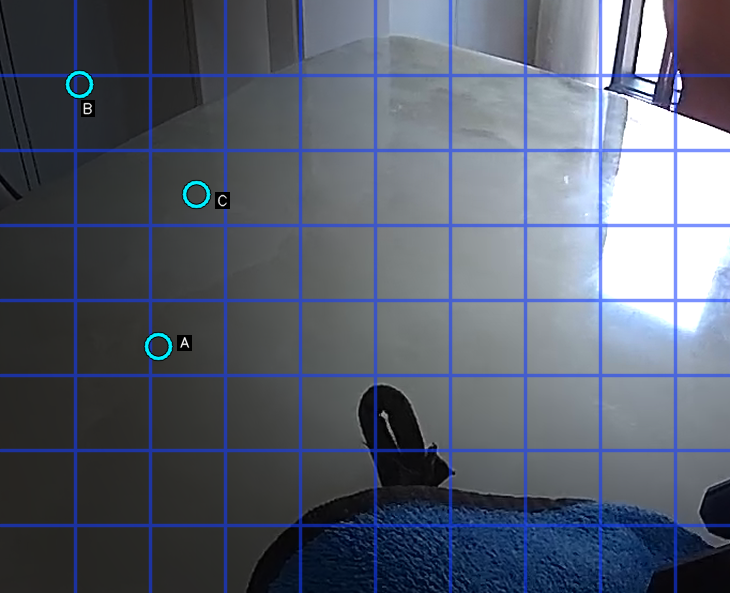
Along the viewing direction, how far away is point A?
32.4cm
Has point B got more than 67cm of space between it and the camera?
Yes
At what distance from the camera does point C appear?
42.6cm
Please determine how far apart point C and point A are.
12.7cm
